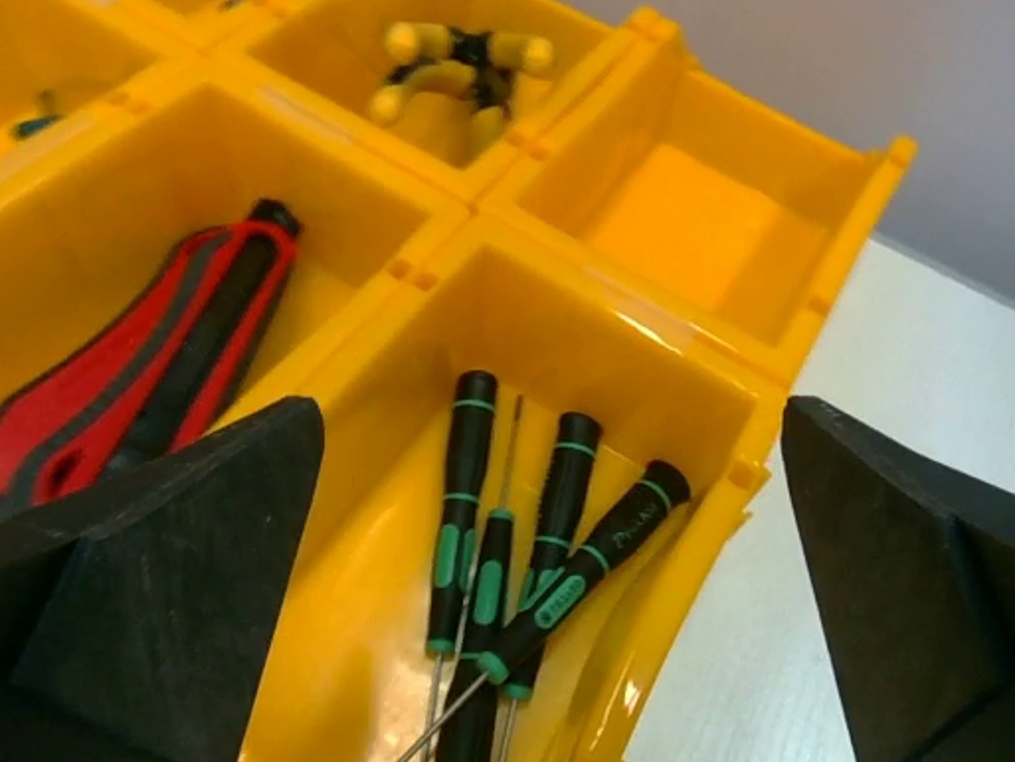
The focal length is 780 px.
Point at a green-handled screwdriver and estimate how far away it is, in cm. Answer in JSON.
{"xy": [475, 388], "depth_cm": 28.7}
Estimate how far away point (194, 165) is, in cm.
28.5
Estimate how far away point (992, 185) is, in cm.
37.1
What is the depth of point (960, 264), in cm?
40.5
